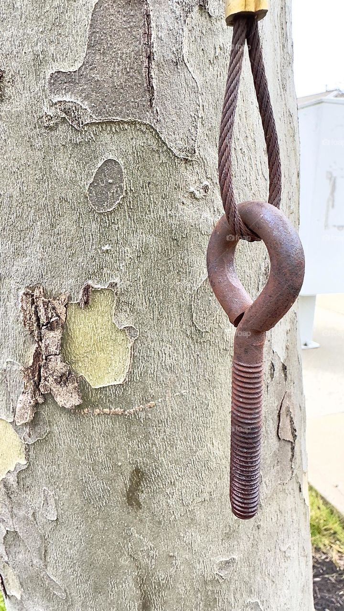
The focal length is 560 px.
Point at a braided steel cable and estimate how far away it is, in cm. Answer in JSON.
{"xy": [228, 123], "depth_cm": 18.8}
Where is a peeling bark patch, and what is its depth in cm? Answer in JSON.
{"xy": [46, 355], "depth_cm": 25.7}
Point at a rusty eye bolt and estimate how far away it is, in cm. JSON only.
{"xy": [253, 333], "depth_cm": 19.4}
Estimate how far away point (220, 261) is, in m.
0.21
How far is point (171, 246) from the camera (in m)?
0.25
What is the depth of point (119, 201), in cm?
24.0
